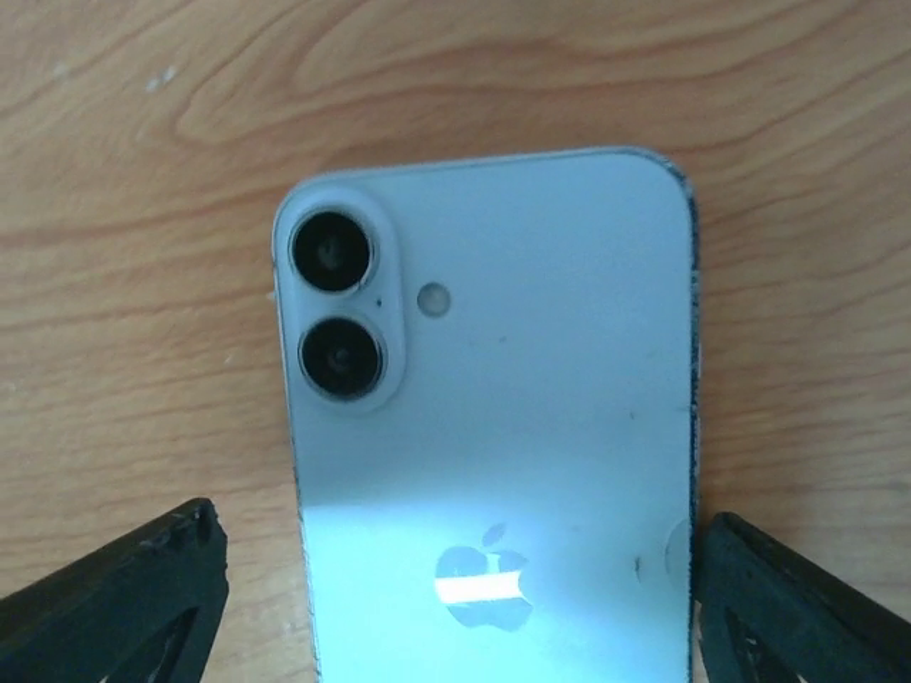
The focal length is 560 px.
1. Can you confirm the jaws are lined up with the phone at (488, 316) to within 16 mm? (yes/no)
No.
